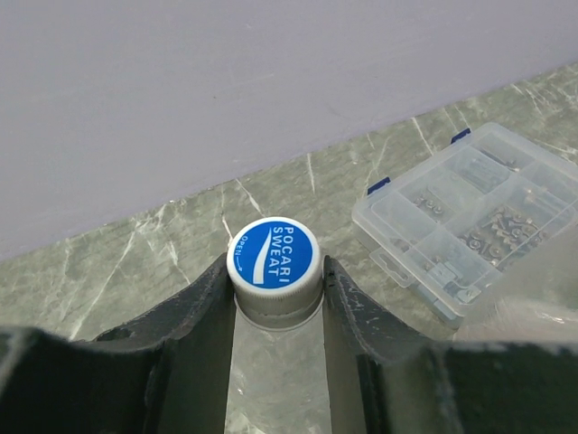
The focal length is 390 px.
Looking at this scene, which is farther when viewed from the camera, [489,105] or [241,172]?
[489,105]

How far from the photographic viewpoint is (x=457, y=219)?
1.185 feet

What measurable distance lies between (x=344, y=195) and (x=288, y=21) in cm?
18.2

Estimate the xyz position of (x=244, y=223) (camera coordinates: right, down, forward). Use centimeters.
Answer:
(-4.7, 0.7, 41.3)

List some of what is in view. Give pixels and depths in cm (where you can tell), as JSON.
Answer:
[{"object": "blue cap", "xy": [275, 258], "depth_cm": 12.0}, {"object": "small clear bottle", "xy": [275, 363]}]

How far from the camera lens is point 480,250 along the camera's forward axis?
1.157 feet

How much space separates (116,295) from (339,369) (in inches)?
13.11

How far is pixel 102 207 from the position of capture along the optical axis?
420 millimetres

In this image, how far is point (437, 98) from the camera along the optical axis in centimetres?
50.1

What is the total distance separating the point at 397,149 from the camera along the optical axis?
46.7cm

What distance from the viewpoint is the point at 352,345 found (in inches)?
2.77

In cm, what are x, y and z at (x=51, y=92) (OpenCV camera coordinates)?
(-19.8, -10.3, 32.8)

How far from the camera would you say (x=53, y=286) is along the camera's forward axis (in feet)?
1.26

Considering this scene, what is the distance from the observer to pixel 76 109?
1.133ft

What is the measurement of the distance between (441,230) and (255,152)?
0.728ft

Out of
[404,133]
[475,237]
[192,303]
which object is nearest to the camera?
[192,303]

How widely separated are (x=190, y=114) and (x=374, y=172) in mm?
210

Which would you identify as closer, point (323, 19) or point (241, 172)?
point (323, 19)
